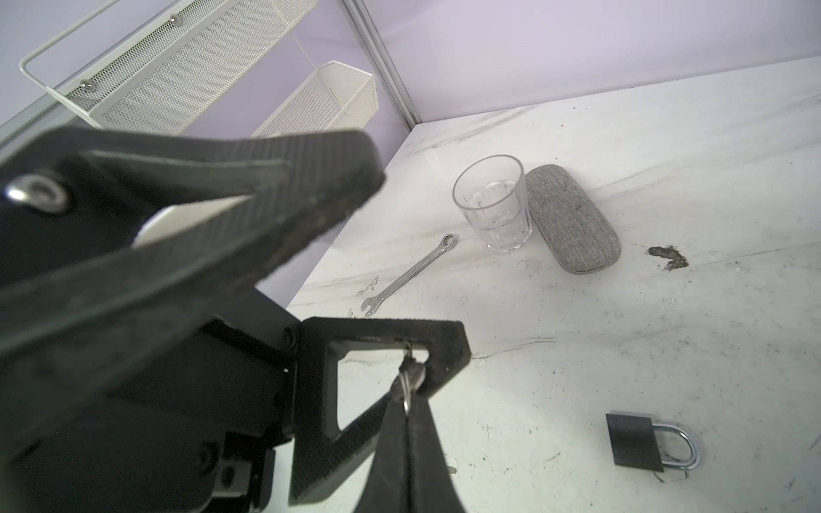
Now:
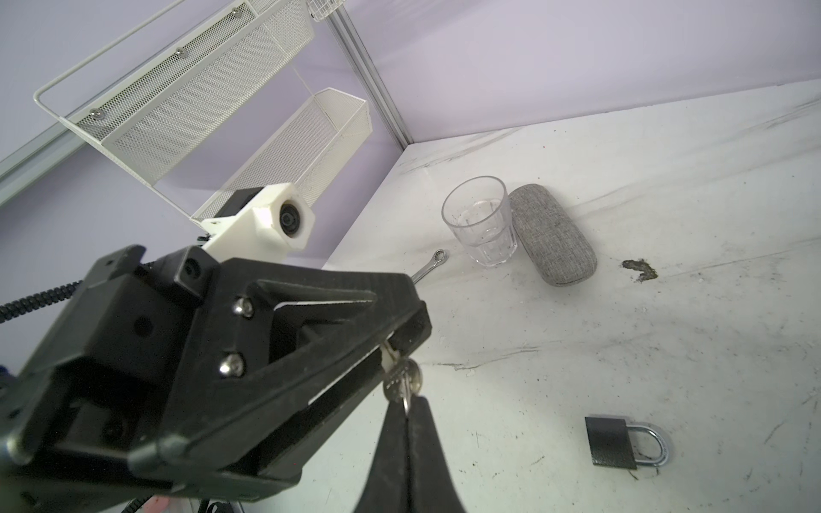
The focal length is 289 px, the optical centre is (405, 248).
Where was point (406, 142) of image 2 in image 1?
[413, 122]
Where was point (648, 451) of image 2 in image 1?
[675, 452]
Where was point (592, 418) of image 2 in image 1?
[614, 415]
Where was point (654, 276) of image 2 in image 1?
[685, 264]
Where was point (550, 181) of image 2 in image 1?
[569, 162]
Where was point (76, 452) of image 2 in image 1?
on the gripper
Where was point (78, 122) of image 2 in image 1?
[68, 94]
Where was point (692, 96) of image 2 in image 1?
[730, 68]
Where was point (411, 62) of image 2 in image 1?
[420, 34]
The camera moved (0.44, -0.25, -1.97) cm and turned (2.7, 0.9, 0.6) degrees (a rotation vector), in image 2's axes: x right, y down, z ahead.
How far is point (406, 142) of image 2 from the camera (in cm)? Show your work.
Match in image 1: (413, 122)
Lens distortion: small, but non-square pixels can throw off triangulation
Depth ≈ 79.1 cm
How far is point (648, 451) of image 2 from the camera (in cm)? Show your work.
Match in image 1: (675, 452)
Lens distortion: small, but non-square pixels can throw off triangulation
Depth ≈ 22.0 cm
